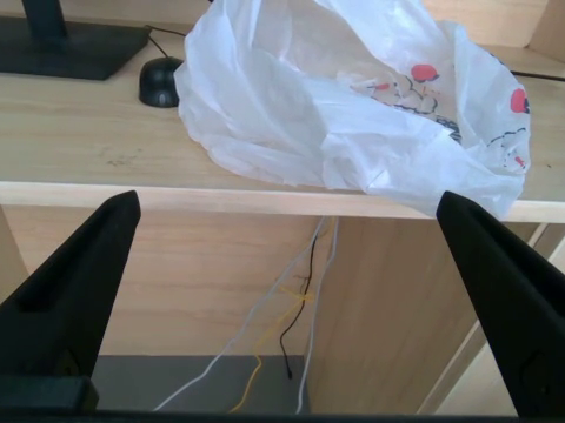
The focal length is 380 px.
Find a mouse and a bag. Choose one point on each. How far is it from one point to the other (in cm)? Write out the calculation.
Mouse: pixel (160, 81), depth ≈ 36.3 cm
Bag: pixel (359, 106), depth ≈ 17.8 cm
Gap across the image ≈ 16.0 cm
Depth gap = 36.3 − 17.8 = 18.5 cm
Distance = √(gap across the image² + depth gap²) = √(16.0² + 18.5²) = 24.5 cm
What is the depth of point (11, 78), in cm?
41.0
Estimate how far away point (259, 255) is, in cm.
91.9
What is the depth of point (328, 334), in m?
0.891
